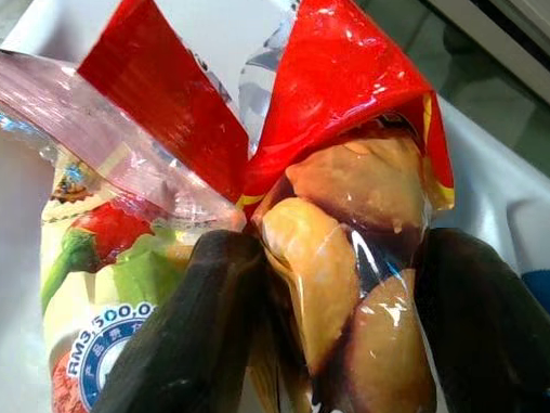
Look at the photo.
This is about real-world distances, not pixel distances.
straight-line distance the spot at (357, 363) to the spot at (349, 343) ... 0.3 cm
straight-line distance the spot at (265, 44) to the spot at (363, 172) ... 3.7 cm
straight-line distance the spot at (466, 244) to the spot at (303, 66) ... 4.8 cm
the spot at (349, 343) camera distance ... 7.0 cm
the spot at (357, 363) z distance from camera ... 7.0 cm
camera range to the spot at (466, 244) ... 8.2 cm
